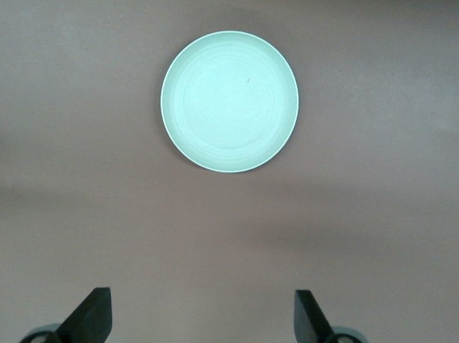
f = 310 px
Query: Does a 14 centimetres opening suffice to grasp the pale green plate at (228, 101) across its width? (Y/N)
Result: N
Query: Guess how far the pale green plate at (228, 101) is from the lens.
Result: 0.527 metres
